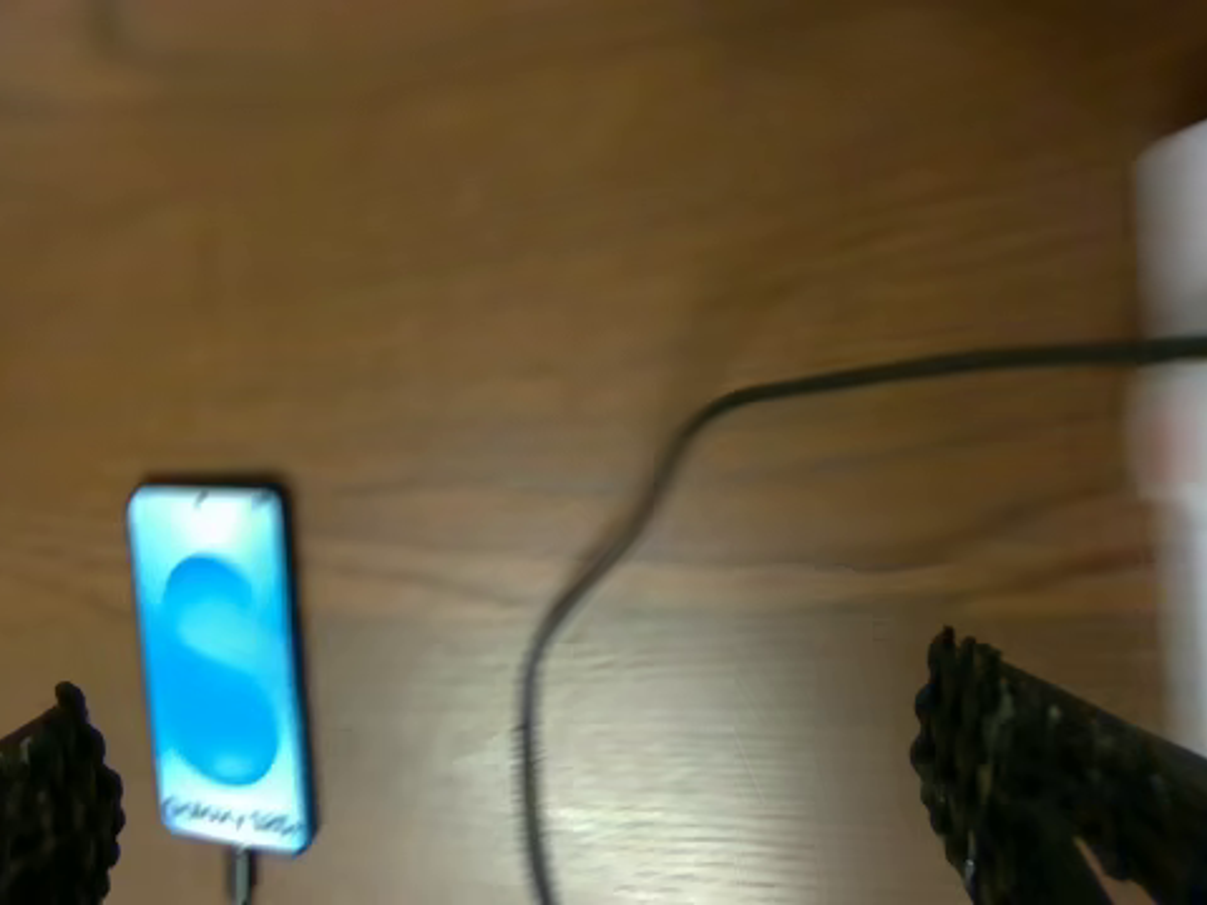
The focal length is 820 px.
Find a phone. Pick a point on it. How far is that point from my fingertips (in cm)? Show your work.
Where the fingertips would meet: at (483, 748), depth ≈ 9.5 cm
Phone: at (209, 529), depth ≈ 33.1 cm
Forward = object depth - fingertip depth = 33.1 - 9.5 = 23.6 cm
Right of the fingertips ≈ -11.2 cm
Down from the fingertips ≈ -0.2 cm
Total distance = √(forward² + right² + down²) = √(23.6² + (-11.2)² + (-0.2)²) = 26.1 cm
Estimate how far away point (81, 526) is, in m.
0.36
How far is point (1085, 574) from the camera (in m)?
0.25
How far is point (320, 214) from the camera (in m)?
0.31
